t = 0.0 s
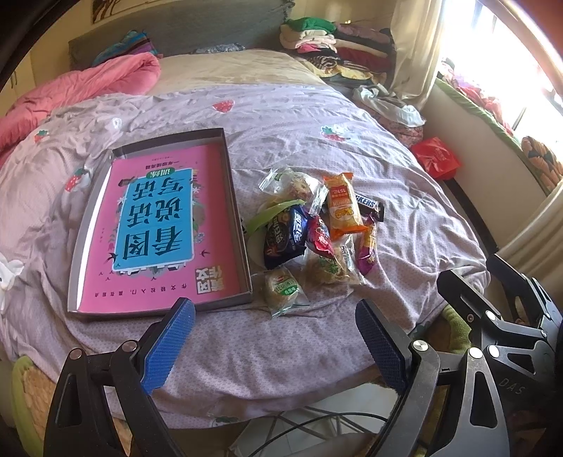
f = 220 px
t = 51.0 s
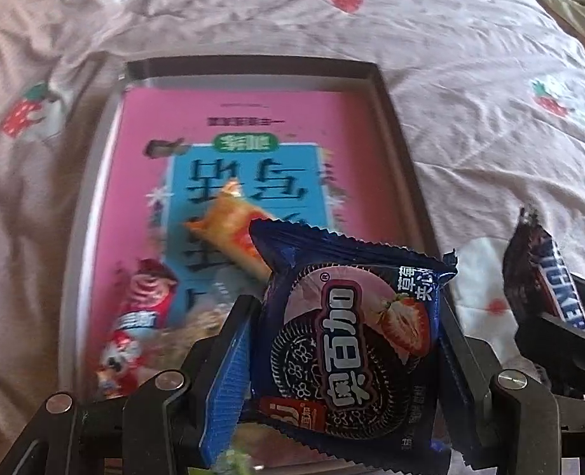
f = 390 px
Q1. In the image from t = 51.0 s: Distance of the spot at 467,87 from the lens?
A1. 0.362 m

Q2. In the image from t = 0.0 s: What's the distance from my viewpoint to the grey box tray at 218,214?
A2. 0.279 m

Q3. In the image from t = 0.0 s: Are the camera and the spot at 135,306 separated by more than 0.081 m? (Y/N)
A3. Y

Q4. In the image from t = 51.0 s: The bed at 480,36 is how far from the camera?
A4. 0.427 m

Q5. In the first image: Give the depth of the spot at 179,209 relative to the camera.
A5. 0.275 m

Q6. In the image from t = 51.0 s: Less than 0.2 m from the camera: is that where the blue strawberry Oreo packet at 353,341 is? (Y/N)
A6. Y

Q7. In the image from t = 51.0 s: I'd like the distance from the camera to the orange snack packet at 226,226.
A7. 0.234 m

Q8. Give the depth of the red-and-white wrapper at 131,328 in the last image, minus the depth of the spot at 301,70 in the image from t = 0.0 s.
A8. -0.646 m

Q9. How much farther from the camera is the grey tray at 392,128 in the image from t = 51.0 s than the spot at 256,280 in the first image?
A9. 0.049 m

